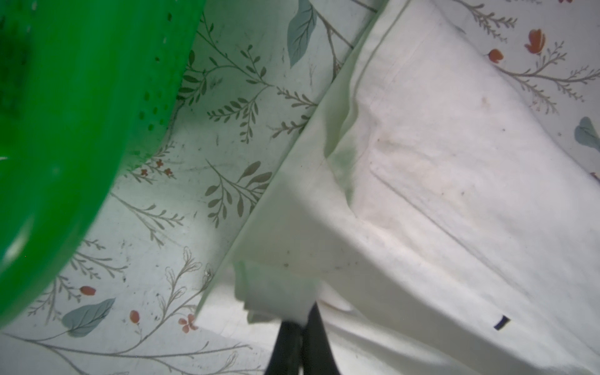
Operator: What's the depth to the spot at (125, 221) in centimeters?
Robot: Approx. 12.8 cm.
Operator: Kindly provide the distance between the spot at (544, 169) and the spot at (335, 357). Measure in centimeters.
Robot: Approx. 18.4 cm.
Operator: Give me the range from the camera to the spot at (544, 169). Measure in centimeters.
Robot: Approx. 14.2 cm.
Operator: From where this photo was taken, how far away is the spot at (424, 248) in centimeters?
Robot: Approx. 13.6 cm.
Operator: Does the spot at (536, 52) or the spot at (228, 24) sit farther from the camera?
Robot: The spot at (536, 52).
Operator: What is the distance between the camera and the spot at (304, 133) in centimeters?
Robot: Approx. 13.3 cm.
